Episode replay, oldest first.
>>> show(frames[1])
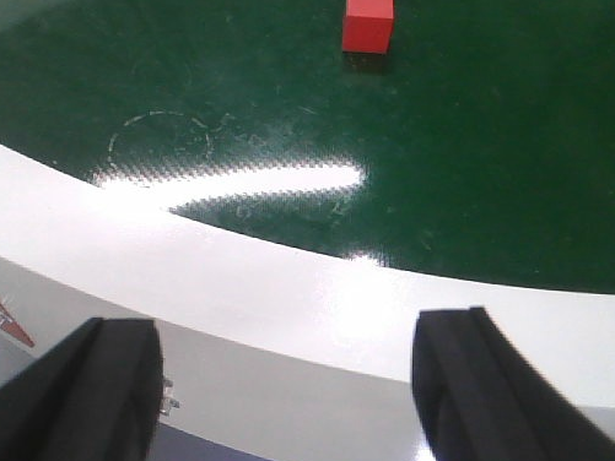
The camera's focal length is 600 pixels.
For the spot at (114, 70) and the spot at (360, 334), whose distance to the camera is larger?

The spot at (114, 70) is more distant.

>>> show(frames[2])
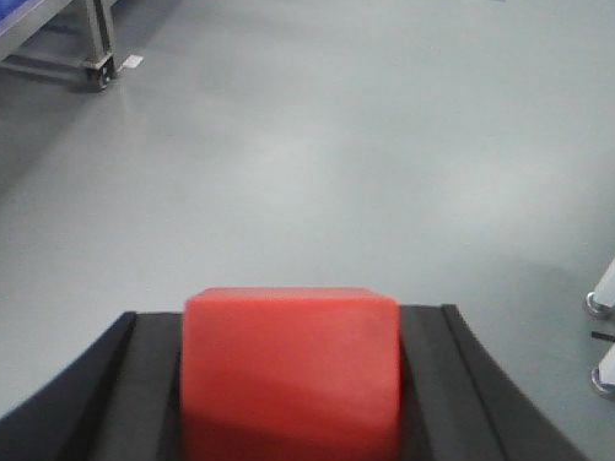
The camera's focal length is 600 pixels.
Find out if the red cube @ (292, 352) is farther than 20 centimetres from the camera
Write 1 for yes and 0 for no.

0

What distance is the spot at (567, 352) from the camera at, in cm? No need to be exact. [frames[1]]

I'd say 30 centimetres.

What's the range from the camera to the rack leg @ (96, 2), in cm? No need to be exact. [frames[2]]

About 167 centimetres.

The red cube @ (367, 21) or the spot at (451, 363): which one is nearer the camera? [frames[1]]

Pretty sure it's the spot at (451, 363).

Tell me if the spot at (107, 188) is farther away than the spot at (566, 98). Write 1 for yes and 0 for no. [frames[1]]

0

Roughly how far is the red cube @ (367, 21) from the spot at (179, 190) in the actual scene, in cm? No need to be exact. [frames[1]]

Estimated: 19 centimetres.

